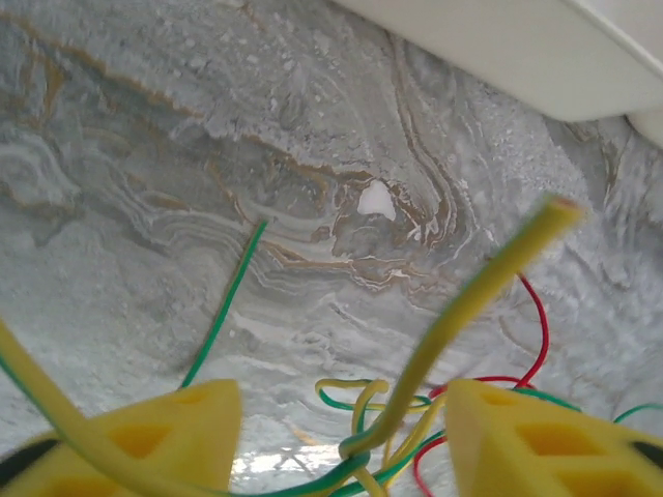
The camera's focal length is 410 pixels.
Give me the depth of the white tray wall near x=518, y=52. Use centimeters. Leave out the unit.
17.8
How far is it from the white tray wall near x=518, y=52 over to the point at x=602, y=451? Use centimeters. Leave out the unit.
17.1
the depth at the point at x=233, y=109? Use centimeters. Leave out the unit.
16.3
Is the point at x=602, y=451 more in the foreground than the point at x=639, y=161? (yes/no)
Yes.
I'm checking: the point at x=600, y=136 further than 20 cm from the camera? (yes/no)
Yes.
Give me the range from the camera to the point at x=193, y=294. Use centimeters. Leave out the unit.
15.7
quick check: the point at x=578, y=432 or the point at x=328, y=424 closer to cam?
point at x=578, y=432
